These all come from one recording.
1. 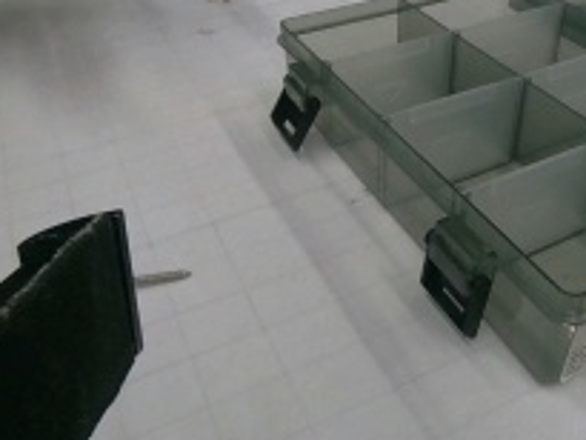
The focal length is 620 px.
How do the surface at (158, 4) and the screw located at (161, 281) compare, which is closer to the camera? screw located at (161, 281)
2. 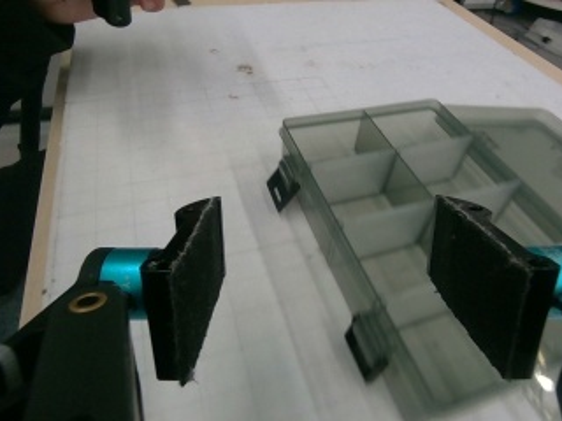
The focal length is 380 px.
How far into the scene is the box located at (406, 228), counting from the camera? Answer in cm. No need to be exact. 23
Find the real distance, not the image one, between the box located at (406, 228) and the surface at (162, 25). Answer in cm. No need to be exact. 40
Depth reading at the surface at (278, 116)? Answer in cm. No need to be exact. 34
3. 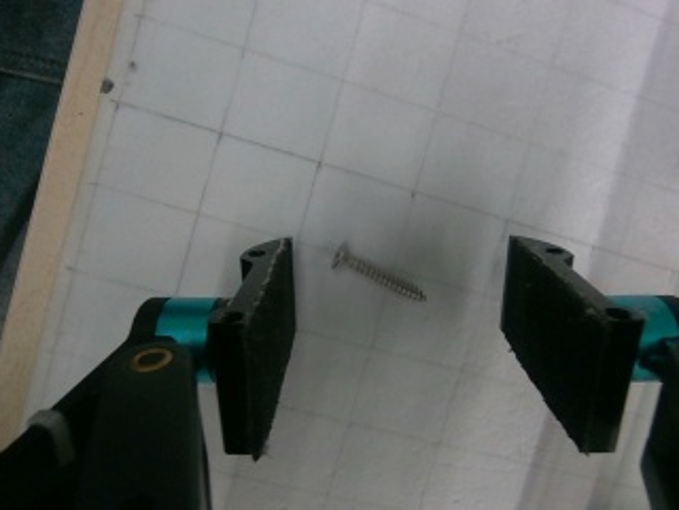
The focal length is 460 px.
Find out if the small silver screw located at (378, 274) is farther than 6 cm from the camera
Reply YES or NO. YES
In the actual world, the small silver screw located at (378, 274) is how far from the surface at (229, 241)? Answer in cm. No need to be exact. 4
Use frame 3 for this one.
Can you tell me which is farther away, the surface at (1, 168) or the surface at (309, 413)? surface at (1, 168)
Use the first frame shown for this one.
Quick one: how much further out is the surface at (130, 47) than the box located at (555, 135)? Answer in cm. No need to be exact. 16
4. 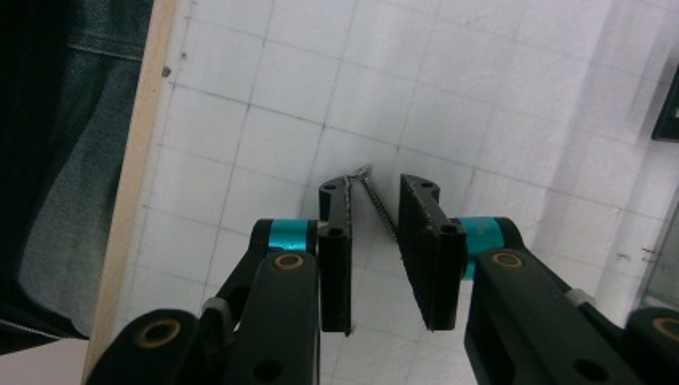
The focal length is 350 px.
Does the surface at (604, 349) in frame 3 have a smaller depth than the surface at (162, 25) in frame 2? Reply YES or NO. YES
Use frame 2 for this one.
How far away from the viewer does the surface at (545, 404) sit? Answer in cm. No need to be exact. 18
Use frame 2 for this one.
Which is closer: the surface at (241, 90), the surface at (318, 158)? surface at (318, 158)
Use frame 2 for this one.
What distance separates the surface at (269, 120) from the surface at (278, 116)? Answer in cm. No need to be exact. 1
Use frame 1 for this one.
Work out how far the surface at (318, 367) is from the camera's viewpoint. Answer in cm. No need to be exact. 19
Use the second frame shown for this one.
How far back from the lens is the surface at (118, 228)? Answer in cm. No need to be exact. 24
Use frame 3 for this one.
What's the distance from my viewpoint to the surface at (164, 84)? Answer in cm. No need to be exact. 10
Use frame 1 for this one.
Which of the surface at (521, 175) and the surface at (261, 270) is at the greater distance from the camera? surface at (261, 270)
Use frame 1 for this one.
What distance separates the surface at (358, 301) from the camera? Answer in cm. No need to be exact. 20
